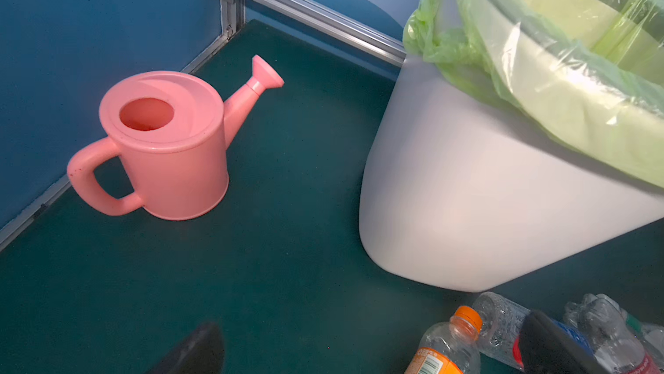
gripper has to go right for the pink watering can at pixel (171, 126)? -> No
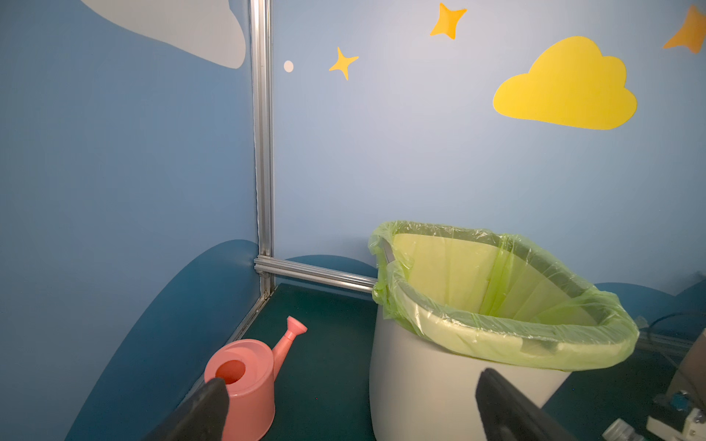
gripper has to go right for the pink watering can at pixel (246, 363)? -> No
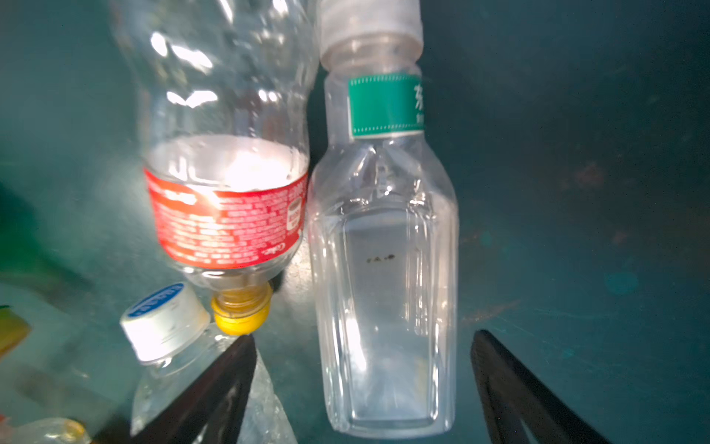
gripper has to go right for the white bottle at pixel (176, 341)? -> No
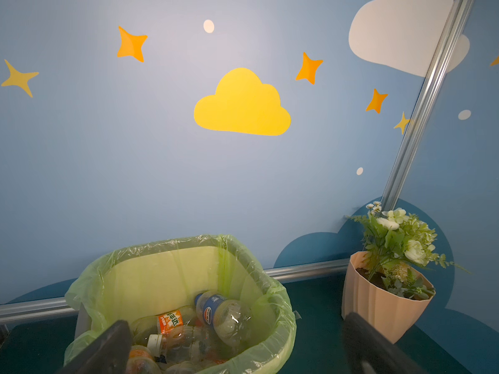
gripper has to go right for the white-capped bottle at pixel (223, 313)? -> No
